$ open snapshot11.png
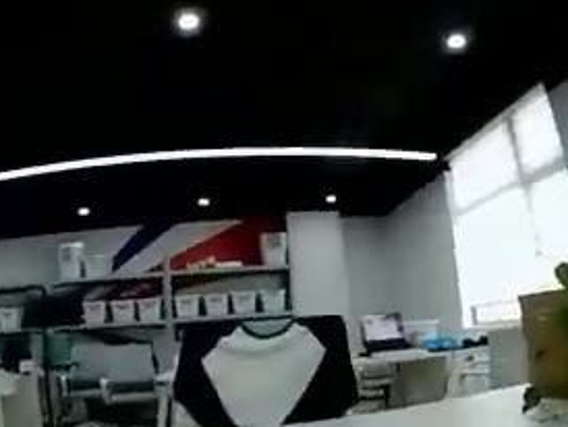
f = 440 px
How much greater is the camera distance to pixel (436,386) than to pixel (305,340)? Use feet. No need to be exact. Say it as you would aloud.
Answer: six feet
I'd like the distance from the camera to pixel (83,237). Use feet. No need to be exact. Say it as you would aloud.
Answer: seventeen feet
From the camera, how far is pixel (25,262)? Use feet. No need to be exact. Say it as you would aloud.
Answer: sixteen feet
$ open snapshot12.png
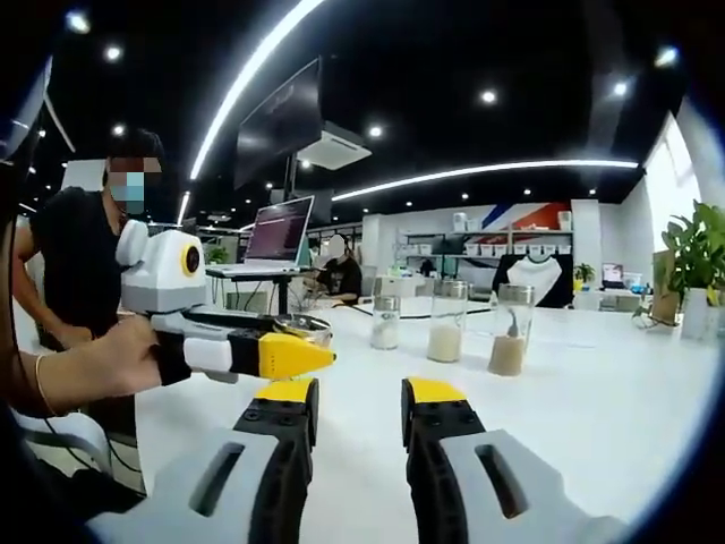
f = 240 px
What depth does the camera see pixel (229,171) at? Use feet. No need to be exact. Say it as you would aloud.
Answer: thirteen feet
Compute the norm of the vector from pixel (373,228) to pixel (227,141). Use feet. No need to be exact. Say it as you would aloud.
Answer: thirteen feet
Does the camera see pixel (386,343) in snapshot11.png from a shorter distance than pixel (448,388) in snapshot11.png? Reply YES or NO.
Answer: NO
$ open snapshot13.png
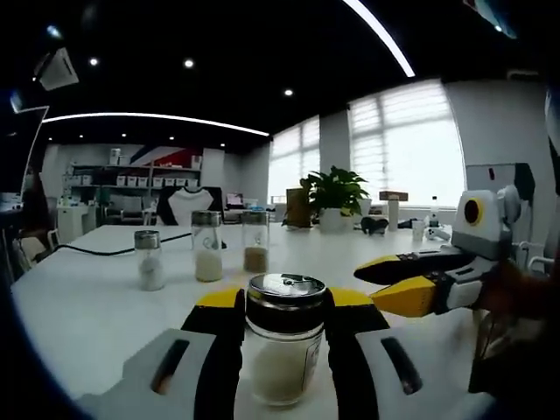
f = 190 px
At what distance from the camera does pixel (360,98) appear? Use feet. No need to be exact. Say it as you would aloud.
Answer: eight feet
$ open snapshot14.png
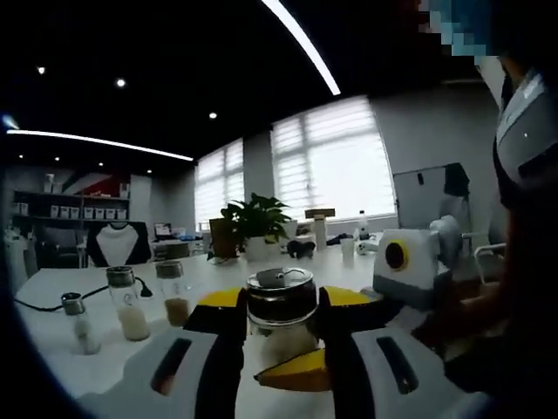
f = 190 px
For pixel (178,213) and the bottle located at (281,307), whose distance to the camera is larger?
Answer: pixel (178,213)
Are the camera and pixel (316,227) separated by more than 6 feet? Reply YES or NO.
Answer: NO
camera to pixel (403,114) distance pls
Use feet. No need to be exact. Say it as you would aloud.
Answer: six feet
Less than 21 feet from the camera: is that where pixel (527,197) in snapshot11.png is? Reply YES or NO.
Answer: YES
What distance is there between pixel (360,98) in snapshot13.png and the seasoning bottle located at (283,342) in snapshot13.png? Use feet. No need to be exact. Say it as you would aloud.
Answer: eleven feet
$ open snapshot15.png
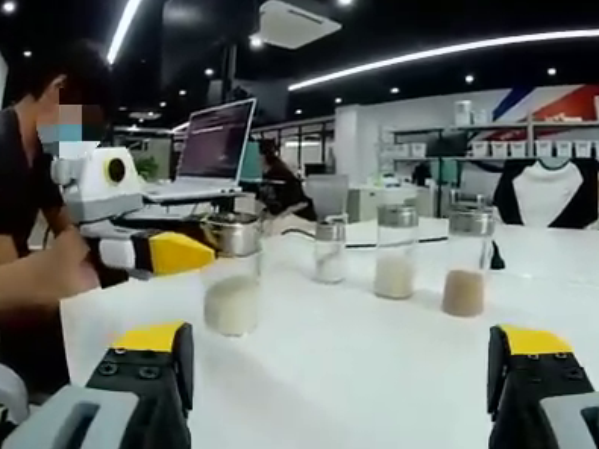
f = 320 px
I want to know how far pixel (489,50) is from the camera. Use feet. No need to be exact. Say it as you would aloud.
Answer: twelve feet
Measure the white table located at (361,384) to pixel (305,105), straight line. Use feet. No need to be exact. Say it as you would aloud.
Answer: twenty feet
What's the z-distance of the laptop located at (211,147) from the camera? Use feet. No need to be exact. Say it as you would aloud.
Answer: three feet
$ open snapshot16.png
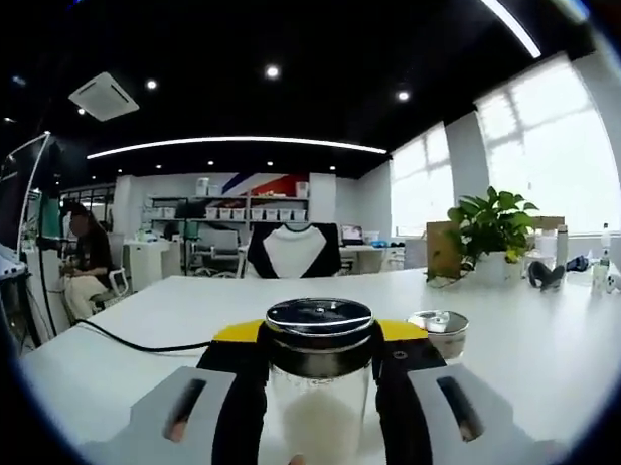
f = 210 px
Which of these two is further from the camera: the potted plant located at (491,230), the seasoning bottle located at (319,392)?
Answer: the potted plant
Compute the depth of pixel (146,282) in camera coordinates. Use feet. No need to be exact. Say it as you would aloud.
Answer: eight feet
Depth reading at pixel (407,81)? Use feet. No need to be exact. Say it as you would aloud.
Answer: seven feet
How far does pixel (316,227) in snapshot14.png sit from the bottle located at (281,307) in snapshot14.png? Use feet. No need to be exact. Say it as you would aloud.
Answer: four feet
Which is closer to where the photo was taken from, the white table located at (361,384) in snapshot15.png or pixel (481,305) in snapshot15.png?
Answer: the white table located at (361,384) in snapshot15.png
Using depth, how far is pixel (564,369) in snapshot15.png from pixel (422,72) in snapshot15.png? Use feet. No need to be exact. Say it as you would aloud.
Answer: nineteen feet
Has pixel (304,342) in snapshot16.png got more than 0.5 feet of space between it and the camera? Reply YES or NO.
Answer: NO
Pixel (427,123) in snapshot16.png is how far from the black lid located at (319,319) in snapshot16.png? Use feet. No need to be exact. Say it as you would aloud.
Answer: twelve feet
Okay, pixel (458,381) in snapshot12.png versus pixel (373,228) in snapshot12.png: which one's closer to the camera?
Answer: pixel (458,381) in snapshot12.png
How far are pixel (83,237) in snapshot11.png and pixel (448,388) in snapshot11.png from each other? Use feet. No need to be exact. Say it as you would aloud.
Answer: fifteen feet
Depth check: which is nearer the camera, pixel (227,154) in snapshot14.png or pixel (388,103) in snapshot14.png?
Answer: pixel (388,103) in snapshot14.png
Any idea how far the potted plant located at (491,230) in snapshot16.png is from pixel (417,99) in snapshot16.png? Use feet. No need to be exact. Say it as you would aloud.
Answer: ten feet
